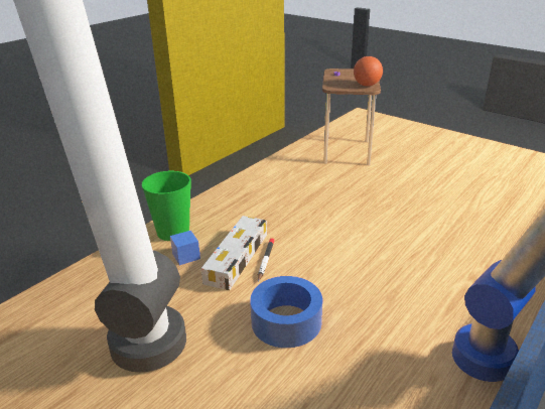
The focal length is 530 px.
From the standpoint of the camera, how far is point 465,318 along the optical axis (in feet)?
2.713

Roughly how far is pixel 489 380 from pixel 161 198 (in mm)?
614

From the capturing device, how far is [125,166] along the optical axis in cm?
64.1

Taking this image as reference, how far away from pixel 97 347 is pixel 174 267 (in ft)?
0.577

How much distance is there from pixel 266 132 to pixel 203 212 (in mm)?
1901

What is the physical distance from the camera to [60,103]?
576 mm

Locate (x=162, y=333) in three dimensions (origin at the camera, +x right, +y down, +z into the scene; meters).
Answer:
(-0.158, 0.186, 0.760)

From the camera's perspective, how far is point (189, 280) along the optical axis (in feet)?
3.030

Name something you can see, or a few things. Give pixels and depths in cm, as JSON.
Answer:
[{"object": "ball", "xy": [368, 71], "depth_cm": 117.6}, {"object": "box", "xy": [234, 253], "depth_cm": 92.9}, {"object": "cube", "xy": [185, 247], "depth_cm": 95.0}]

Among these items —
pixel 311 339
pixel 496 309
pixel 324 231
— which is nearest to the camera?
pixel 496 309

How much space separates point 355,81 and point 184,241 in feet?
1.932

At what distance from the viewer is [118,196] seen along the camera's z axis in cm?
64.0

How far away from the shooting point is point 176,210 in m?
0.989

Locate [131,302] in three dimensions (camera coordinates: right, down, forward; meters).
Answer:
(-0.183, 0.128, 0.688)

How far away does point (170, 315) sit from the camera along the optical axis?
2.614 feet

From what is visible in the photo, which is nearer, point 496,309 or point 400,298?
point 496,309

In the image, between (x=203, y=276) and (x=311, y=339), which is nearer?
(x=311, y=339)

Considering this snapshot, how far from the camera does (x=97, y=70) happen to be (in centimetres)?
58.2
